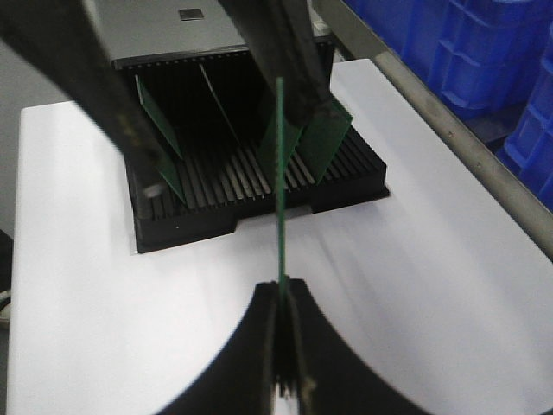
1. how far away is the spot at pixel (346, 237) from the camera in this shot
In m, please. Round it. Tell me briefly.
0.43 m, roughly.
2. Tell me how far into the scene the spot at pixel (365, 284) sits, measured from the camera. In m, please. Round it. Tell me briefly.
Close to 0.39 m.
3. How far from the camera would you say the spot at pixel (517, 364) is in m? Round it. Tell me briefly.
0.35 m from the camera.
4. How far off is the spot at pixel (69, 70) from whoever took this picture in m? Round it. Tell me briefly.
Somewhere near 0.10 m.
